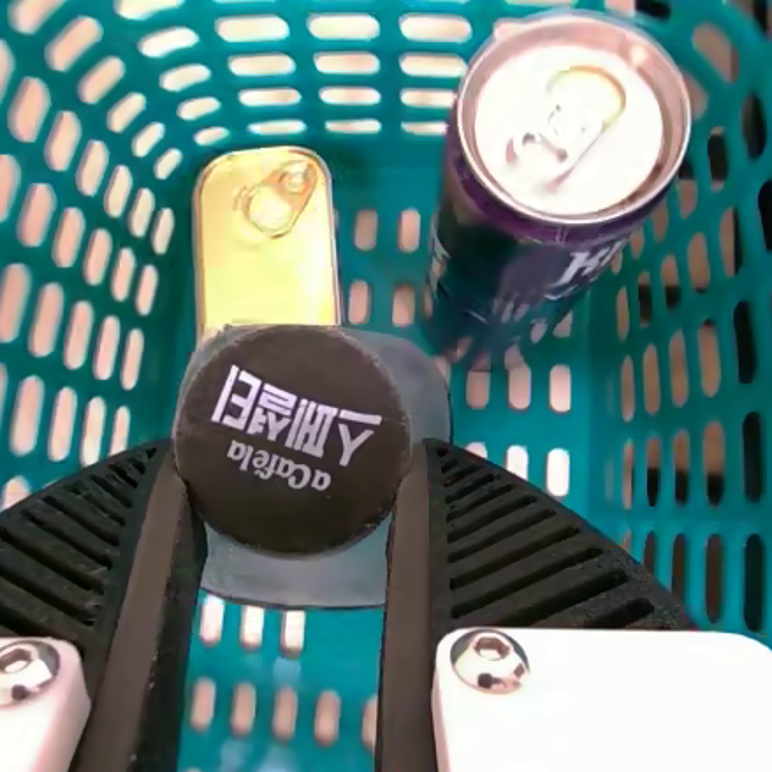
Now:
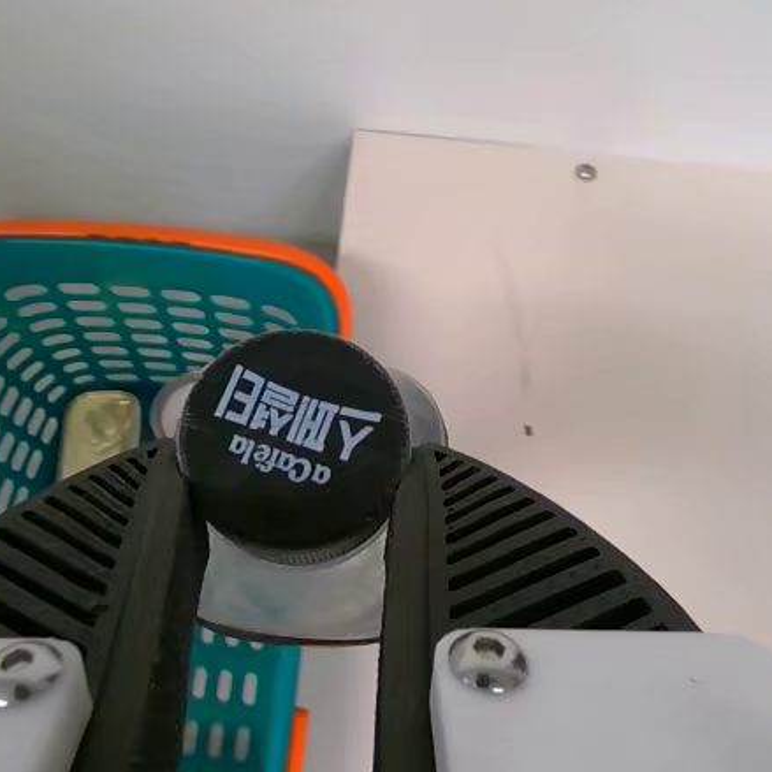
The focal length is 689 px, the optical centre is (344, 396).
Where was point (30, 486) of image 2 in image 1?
[146, 328]
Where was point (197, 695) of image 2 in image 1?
hidden
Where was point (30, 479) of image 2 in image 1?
[144, 315]
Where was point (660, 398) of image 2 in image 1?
out of view
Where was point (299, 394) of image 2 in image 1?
moved
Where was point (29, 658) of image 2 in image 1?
on the gripper
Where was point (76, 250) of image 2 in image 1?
out of view
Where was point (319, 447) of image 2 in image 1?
moved
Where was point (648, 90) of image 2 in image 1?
out of view
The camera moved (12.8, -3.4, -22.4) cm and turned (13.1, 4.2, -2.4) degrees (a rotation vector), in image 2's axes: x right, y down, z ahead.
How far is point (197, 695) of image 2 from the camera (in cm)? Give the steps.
Match in image 1: hidden, so can't triangulate
Depth ≈ 48.0 cm
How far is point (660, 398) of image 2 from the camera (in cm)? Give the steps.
Match in image 1: out of view, so can't triangulate
Depth ≈ 42.3 cm
